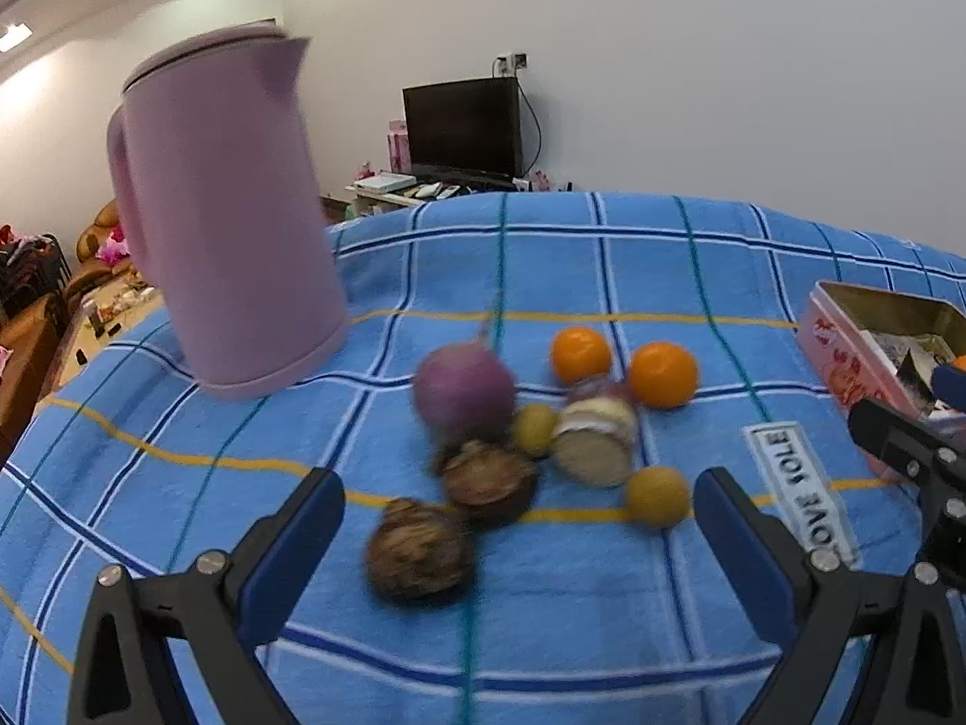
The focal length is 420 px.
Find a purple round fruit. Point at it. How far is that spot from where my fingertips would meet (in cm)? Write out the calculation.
Where the fingertips would meet: pixel (517, 461), depth ≈ 13.1 cm
Purple round fruit: pixel (465, 390), depth ≈ 17.7 cm
Ahead = object depth - fingertip depth = 17.7 - 13.1 = 4.6 cm
Right of the fingertips ≈ -2.2 cm
Down from the fingertips ≈ -1.9 cm
Total distance = √(ahead² + right² + down²) = √(4.6² + (-2.2)² + (-1.9)²) = 5.4 cm
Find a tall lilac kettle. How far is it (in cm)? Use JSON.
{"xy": [227, 225], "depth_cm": 19.0}
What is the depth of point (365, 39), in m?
2.075
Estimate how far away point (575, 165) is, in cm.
159.5
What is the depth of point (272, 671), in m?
0.101
